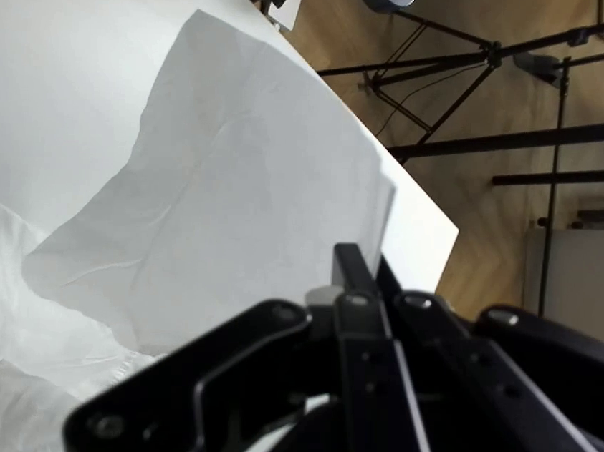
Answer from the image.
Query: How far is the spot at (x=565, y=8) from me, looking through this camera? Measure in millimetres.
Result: About 2595 millimetres
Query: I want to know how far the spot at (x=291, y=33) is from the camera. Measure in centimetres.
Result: About 150 centimetres
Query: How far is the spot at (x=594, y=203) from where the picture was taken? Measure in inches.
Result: About 115 inches
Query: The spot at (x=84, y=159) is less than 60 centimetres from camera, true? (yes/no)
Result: Yes
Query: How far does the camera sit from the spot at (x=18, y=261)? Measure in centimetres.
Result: About 36 centimetres
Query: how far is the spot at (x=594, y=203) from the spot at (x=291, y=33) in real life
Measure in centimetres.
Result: About 217 centimetres
